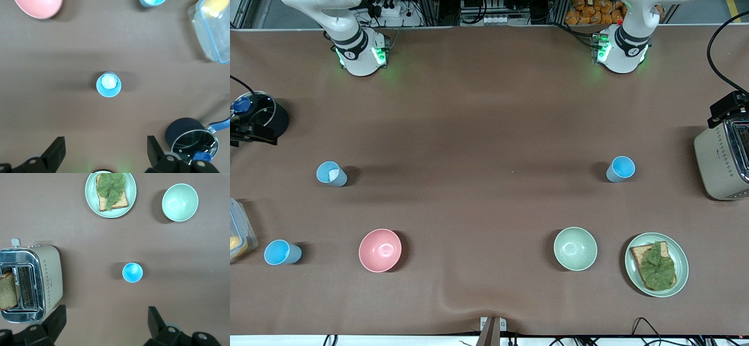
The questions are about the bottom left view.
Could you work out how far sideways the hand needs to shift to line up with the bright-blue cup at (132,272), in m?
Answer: For the bright-blue cup at (132,272): 0.081m right.
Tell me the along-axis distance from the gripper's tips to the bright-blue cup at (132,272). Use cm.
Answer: Roughly 43.6cm ahead of the tips.
